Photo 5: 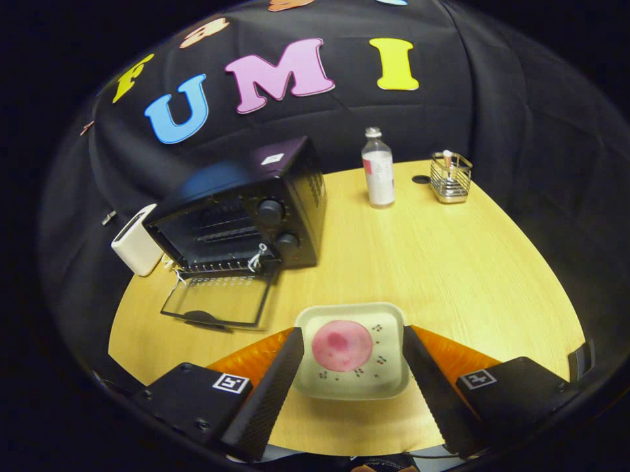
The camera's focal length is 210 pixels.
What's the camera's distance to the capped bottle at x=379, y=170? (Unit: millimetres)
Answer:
Approximately 393 millimetres.
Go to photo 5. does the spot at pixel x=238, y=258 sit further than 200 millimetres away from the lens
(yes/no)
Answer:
yes
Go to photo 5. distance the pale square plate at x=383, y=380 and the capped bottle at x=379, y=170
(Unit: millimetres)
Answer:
Just about 406 millimetres.
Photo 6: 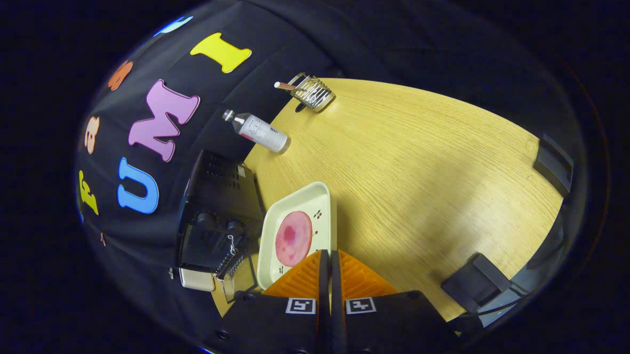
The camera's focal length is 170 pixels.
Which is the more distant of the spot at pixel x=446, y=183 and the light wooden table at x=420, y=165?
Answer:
The light wooden table at x=420, y=165.
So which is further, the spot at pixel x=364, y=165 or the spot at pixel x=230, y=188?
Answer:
The spot at pixel x=230, y=188 is deeper.
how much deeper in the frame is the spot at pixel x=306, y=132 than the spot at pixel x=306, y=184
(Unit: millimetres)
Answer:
Around 77 millimetres, I think.
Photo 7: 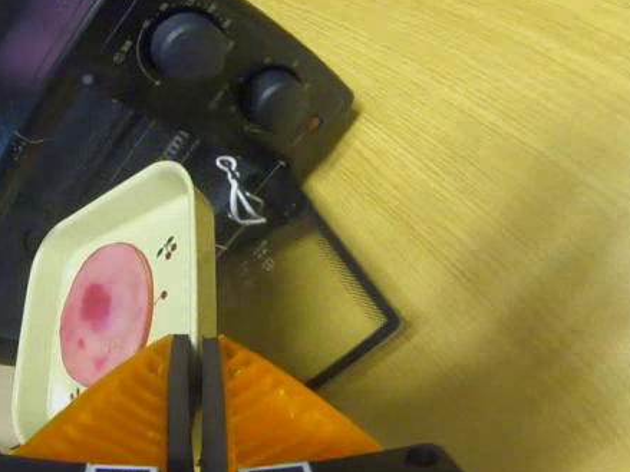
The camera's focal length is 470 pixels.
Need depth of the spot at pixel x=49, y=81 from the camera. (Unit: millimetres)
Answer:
170 millimetres from the camera.
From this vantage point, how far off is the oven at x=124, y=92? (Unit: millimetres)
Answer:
Maybe 194 millimetres.
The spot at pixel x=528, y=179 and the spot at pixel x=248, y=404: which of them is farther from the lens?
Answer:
My answer is the spot at pixel x=528, y=179.
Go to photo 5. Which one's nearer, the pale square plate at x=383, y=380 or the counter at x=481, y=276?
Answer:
Closer: the pale square plate
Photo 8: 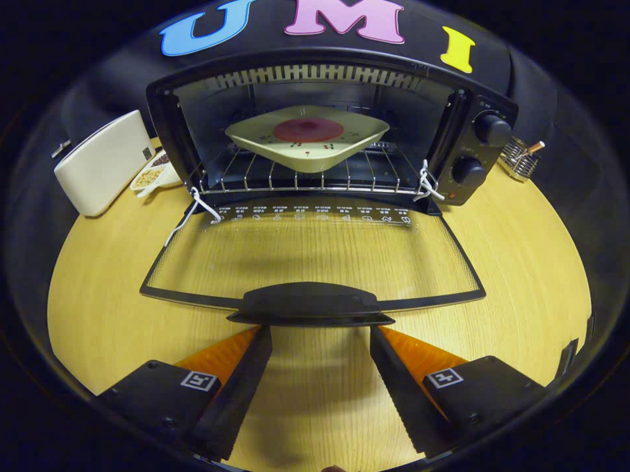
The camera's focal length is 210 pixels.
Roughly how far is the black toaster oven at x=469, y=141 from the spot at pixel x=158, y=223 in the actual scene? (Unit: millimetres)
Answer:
362 millimetres
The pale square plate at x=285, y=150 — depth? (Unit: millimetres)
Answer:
154 millimetres from the camera.
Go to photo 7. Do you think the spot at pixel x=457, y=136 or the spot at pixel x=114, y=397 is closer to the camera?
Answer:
I'd say the spot at pixel x=114, y=397.
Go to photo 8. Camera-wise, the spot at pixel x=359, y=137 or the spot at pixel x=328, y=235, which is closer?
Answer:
The nearer one is the spot at pixel x=359, y=137.
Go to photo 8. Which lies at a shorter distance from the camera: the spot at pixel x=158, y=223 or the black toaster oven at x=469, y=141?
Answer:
Should be the black toaster oven at x=469, y=141.
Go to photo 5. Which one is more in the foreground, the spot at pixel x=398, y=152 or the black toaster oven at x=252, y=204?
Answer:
That's the black toaster oven at x=252, y=204.
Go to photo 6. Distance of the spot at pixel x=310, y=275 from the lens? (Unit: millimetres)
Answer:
About 99 millimetres from the camera.
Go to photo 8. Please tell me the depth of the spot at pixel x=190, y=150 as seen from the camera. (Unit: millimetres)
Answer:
The spot at pixel x=190, y=150 sits about 164 millimetres away.
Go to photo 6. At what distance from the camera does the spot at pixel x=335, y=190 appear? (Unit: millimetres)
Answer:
Close to 282 millimetres.
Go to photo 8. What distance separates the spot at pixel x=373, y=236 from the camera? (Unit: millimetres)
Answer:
Approximately 214 millimetres.
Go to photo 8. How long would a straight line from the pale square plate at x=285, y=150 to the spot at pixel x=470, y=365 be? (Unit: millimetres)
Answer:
Roughly 194 millimetres in a straight line.
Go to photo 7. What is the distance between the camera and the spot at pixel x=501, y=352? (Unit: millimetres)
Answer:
About 224 millimetres from the camera.
